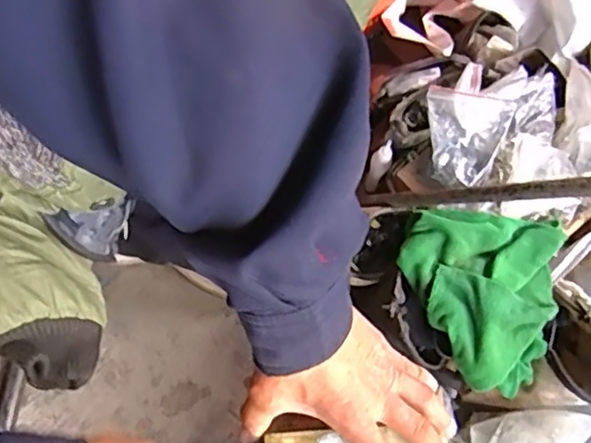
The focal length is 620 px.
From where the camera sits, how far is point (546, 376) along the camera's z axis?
0.573 m

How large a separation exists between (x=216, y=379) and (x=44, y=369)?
0.818ft

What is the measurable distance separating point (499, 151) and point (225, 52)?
0.426 metres

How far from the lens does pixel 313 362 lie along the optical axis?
411mm

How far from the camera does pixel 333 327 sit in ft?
1.350

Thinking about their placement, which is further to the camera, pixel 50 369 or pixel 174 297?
pixel 174 297

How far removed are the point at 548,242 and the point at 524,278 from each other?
0.043 m

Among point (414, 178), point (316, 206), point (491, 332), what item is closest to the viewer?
point (316, 206)

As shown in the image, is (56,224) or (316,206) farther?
(56,224)

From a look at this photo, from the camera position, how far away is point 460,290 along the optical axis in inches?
22.82

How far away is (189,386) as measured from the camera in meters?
0.648

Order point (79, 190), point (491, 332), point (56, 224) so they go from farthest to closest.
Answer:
1. point (491, 332)
2. point (56, 224)
3. point (79, 190)

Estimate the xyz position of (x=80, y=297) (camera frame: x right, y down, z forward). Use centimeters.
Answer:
(-15.4, 5.5, 44.3)

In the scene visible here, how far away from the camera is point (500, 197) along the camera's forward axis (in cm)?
51.6

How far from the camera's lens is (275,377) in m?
0.418

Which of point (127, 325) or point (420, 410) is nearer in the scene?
point (420, 410)

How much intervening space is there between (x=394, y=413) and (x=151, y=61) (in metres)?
0.293

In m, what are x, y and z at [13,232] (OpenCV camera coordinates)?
(-0.198, 0.008, 0.434)

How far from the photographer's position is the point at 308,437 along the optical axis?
449 millimetres

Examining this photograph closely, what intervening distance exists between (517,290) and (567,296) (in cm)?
5.6

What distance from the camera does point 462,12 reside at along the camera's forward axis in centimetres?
72.4

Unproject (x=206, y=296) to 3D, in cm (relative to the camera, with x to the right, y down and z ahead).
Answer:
(-9.6, 8.1, 66.8)

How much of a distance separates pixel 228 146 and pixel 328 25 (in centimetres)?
8.0
